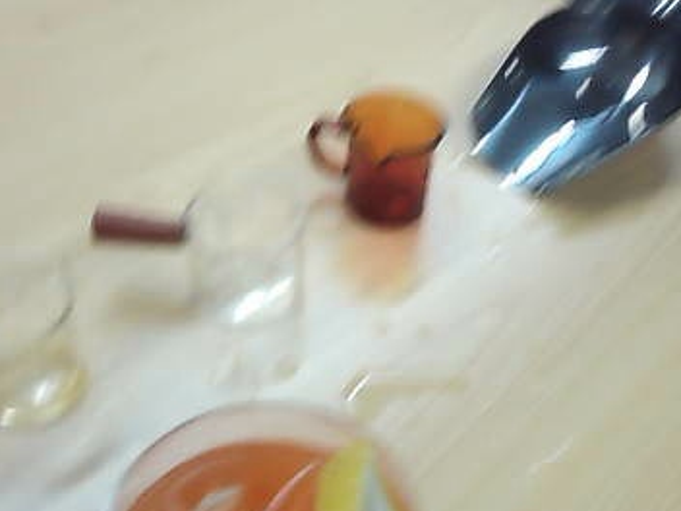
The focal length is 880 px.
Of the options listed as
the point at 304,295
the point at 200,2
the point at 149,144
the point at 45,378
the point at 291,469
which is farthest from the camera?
the point at 200,2

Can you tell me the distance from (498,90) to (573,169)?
77mm

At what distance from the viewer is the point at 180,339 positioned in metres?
0.457

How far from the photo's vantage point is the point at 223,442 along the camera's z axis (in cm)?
21.0

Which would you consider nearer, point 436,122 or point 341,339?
point 341,339

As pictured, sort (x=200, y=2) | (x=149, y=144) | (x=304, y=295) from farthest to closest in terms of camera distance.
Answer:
(x=200, y=2) → (x=149, y=144) → (x=304, y=295)

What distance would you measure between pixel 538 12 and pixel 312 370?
40.5 centimetres

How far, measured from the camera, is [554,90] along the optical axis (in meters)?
0.600

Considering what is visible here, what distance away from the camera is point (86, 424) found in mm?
419

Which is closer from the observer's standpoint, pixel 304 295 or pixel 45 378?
pixel 45 378

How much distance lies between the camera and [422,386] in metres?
0.443

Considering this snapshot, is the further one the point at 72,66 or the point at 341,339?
the point at 72,66

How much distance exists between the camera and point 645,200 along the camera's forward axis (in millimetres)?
555

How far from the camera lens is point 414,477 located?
405mm

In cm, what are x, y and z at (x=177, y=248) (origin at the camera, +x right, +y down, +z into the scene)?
(-9.2, -0.3, 50.4)

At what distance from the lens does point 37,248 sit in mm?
498

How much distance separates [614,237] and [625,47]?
0.516 feet

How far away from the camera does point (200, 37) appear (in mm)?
655

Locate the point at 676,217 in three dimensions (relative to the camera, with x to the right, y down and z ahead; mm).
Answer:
(212, -24, 545)

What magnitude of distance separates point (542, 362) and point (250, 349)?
0.154 m

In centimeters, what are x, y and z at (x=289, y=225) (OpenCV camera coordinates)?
(-3.0, -1.7, 52.2)

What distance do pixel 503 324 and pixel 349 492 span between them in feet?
1.260

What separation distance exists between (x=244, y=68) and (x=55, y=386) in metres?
0.285
